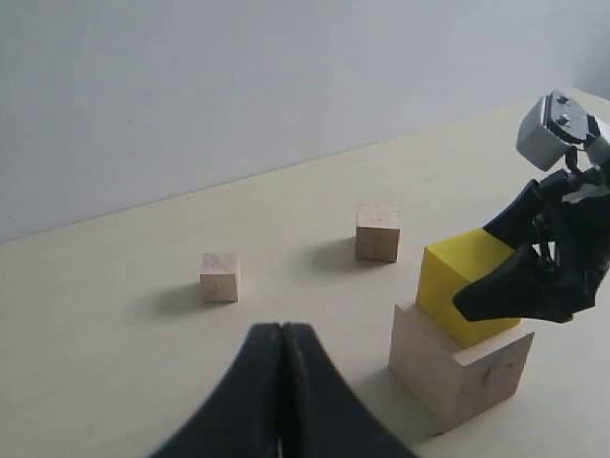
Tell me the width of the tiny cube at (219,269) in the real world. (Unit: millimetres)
41 millimetres
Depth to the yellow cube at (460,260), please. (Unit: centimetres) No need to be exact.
41 centimetres
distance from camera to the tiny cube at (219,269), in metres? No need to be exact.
0.58 metres
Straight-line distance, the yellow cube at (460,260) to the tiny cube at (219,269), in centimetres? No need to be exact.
26 centimetres
